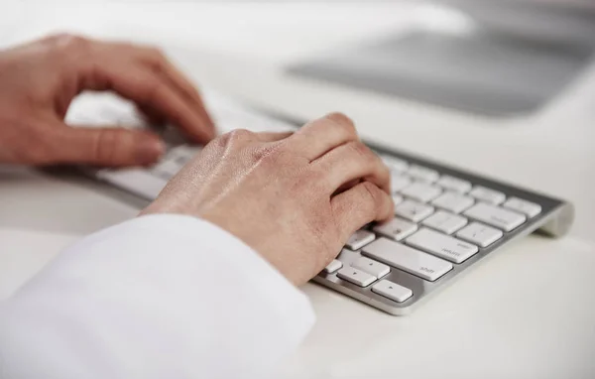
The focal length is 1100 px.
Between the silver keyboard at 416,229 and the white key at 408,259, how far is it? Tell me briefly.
Best guess: 2.8 centimetres.
